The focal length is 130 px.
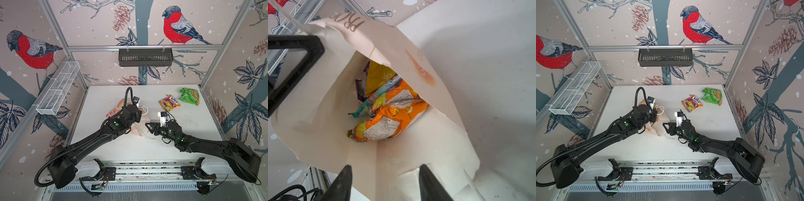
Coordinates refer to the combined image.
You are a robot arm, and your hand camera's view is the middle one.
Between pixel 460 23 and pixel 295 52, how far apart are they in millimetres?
375

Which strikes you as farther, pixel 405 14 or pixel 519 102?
pixel 405 14

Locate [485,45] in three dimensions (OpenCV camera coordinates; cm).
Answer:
(16.1, -10.2, 27.3)

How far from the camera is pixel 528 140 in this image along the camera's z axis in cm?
17.5

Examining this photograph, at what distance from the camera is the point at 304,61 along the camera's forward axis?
0.349 feet

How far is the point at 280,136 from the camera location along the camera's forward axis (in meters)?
0.12

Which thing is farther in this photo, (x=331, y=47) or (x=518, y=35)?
(x=518, y=35)

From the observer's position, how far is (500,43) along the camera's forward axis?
0.26 m

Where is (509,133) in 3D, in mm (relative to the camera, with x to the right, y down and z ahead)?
(139, 40, 189)

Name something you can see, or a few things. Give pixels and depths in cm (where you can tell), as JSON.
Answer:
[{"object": "orange packet", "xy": [387, 121], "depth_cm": 20.8}, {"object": "teal packet", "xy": [362, 109]}, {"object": "yellow packet", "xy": [377, 76]}]

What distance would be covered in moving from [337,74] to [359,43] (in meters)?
0.05

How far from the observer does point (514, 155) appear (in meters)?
0.18

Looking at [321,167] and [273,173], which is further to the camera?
[273,173]

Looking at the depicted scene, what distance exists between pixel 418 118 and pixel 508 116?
0.12 metres

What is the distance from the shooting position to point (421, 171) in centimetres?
9.1

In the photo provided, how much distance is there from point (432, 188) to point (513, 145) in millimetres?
162

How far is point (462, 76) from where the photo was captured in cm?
27.4

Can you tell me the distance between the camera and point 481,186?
181mm
